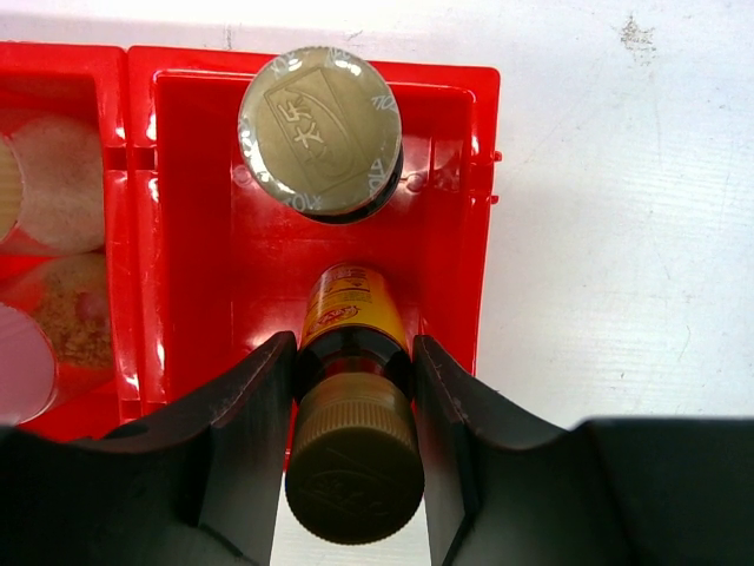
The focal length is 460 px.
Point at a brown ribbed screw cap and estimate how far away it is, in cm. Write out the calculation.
Pixel: (355, 413)
Edge pixels: (354, 373), (354, 543)
Size in pixels = 543 - 373 = 170 px
Physical size ≈ 3.6 cm
Distance from the camera = focal length · physical size / size in pixels = 460 · 3.6 / 170 = 9.7 cm
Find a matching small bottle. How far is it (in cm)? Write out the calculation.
Pixel: (321, 130)
Edge pixels: (239, 134), (401, 134)
Size in pixels = 401 - 239 = 162 px
Physical size ≈ 2.7 cm
Distance from the camera = focal length · physical size / size in pixels = 460 · 2.7 / 162 = 7.7 cm
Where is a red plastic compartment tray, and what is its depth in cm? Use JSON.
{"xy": [454, 177], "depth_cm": 16.6}
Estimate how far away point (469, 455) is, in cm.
6.6
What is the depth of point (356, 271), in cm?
19.4
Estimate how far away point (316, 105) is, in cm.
7.5
